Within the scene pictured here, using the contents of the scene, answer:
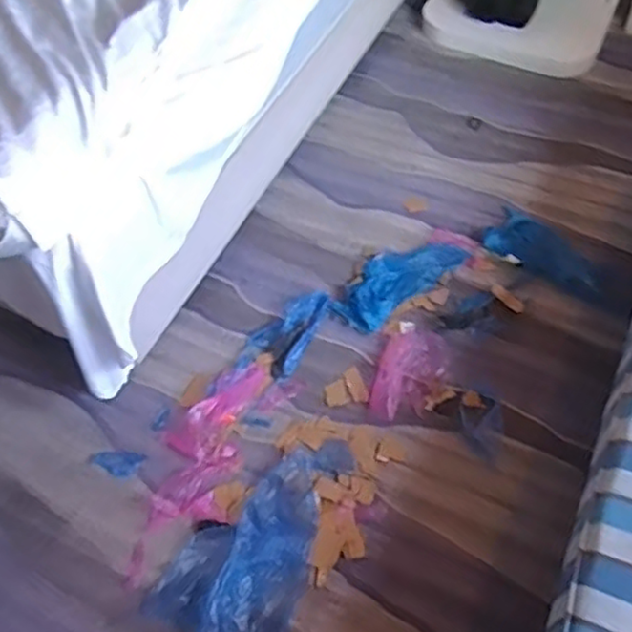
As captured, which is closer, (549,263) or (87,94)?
(87,94)

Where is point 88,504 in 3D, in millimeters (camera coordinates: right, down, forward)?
(-461, 382, 1362)

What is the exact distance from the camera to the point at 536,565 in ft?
4.017

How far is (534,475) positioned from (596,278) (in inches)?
20.15

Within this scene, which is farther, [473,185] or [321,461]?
[473,185]

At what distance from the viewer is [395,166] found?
5.993 ft

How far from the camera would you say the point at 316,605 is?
121.6 centimetres

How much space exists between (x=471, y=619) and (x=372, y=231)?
93.4 centimetres

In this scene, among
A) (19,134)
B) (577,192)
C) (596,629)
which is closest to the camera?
(596,629)

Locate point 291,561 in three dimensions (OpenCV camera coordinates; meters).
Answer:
(-0.045, 0.463, 1.253)

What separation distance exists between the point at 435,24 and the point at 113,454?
1596 millimetres

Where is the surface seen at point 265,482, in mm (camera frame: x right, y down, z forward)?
(-100, 333, 1335)

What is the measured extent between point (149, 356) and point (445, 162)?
3.121ft

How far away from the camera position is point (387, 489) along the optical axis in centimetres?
132.6

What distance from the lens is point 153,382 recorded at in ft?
4.931

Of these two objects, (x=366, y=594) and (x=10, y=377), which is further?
(x=10, y=377)

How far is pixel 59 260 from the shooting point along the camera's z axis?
1.173m

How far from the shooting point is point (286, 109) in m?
1.688

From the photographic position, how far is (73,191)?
3.779 feet

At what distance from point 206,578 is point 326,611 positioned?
229 millimetres

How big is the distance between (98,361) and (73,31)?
656mm

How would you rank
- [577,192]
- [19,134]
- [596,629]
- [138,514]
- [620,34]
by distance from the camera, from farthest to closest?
[620,34] → [577,192] → [138,514] → [19,134] → [596,629]

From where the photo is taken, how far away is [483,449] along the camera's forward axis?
135.3 centimetres
